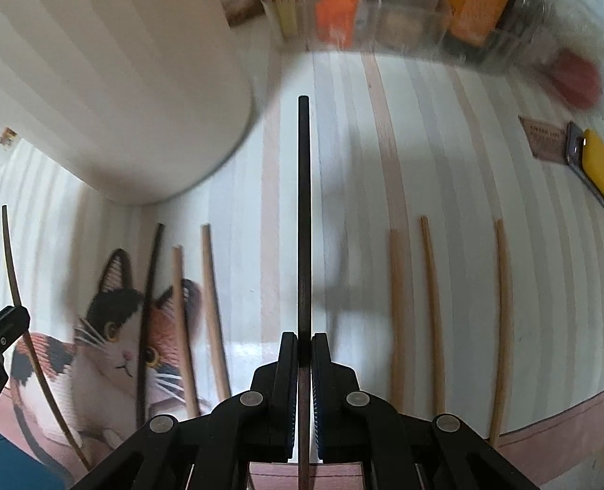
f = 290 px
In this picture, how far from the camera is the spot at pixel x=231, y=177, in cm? The depth is 20.4 cm.
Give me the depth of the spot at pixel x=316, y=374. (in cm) The camera is 8.8 cm from the spot at pixel x=316, y=374.
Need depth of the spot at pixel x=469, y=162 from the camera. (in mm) About 200 mm from the camera.
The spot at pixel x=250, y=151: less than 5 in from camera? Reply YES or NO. NO
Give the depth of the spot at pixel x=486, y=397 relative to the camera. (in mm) I'd say 160 mm.
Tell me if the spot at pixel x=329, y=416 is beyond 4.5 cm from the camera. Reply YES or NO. YES
